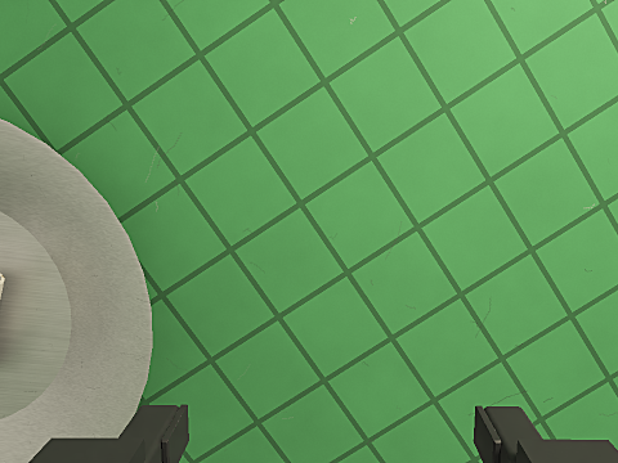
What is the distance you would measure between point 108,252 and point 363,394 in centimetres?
16.7

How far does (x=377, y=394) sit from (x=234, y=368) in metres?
0.087

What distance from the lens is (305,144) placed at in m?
0.309

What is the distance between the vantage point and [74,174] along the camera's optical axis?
295 millimetres

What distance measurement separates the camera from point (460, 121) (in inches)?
11.98

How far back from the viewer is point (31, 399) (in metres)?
0.335

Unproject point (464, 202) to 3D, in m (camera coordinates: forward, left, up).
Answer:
(0.312, -0.088, 0.016)

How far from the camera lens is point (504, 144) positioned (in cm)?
30.6

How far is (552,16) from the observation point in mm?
293

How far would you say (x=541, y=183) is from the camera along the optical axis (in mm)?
309

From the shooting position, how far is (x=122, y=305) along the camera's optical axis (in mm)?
312

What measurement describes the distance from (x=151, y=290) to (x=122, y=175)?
0.067 metres

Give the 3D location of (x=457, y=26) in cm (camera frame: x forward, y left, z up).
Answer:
(29.5, -8.0, 11.0)

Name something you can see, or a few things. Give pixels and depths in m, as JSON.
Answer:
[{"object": "plate", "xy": [49, 293], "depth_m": 0.323}]
